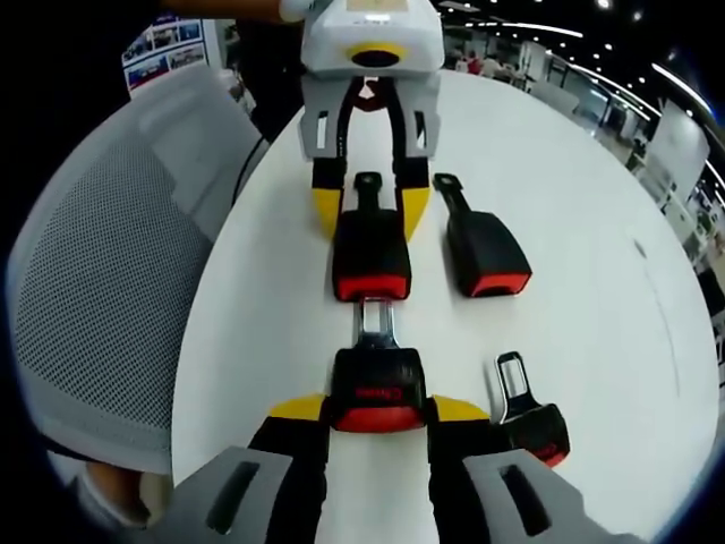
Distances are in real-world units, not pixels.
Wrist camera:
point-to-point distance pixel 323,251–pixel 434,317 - 0.104 meters
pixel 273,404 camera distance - 0.132 meters
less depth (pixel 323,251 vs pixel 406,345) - Pixel 406,345
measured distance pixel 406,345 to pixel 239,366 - 0.118 meters
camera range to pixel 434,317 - 0.165 meters
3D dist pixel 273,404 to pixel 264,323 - 0.059 meters
